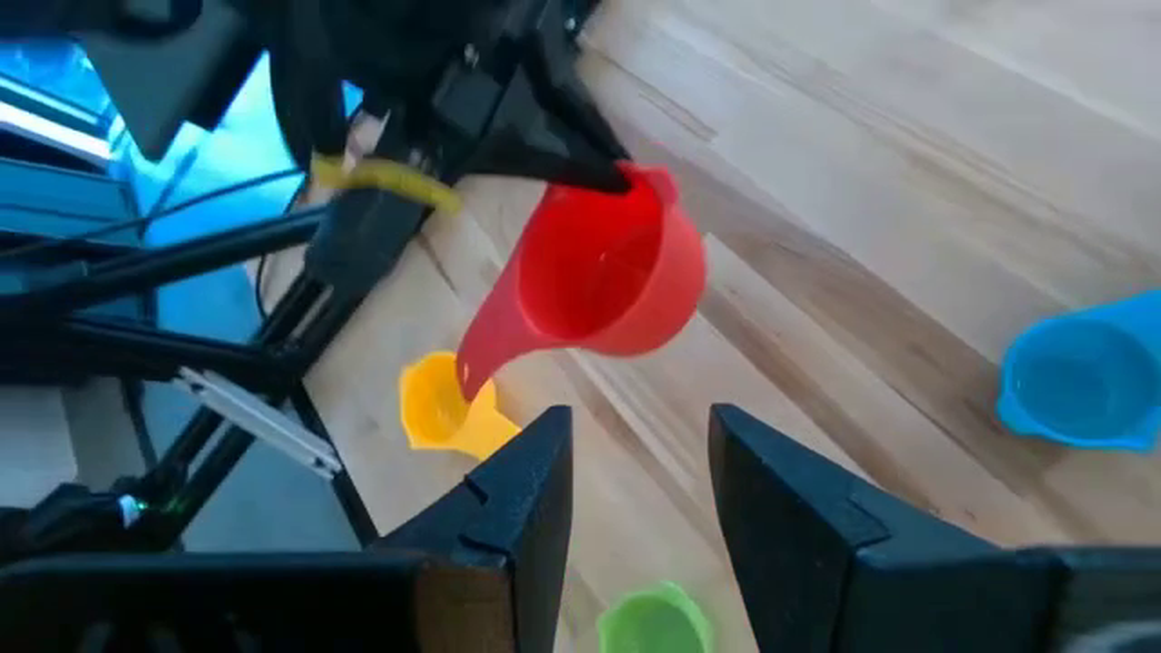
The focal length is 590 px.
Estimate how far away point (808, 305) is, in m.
0.362
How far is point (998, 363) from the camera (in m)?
0.310
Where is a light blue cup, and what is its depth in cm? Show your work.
Location: (1082, 361)
Opposite edges: (1079, 312), (1079, 447)
Size in the image = 447 − 312 = 135 px
Actual size ≈ 6.2 cm
Distance from the camera = focal length × actual size ÷ size in the image = 590 × 6.2 ÷ 135 = 27.1 cm
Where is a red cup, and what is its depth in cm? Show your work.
Location: (599, 289)
Opposite edges: (491, 295), (700, 240)
Size in the image = √((700 − 491)² + (295 − 240)²) = 216 px
Actual size ≈ 9.7 cm
Distance from the camera = focal length × actual size ÷ size in the image = 590 × 9.7 ÷ 216 = 26.5 cm
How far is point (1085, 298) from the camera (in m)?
0.297
